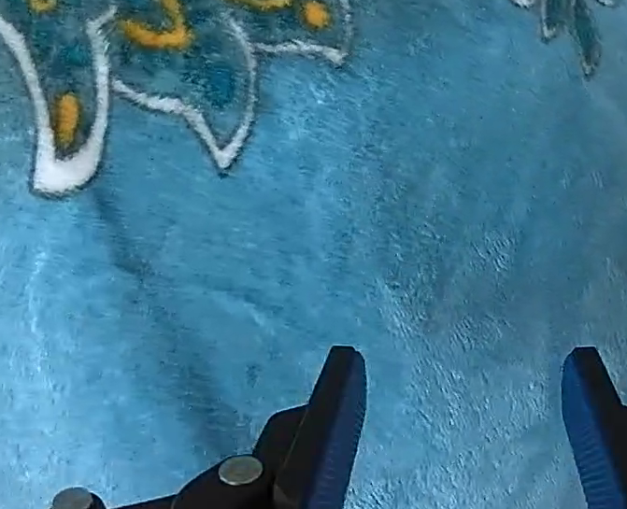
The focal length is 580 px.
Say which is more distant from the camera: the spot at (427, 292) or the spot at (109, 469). spot at (427, 292)
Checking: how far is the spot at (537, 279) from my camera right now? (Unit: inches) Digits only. 6.6
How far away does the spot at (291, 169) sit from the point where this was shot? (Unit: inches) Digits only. 5.6
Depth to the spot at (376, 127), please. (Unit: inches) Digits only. 5.9
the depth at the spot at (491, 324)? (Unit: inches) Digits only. 6.5
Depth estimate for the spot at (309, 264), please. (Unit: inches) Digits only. 5.8
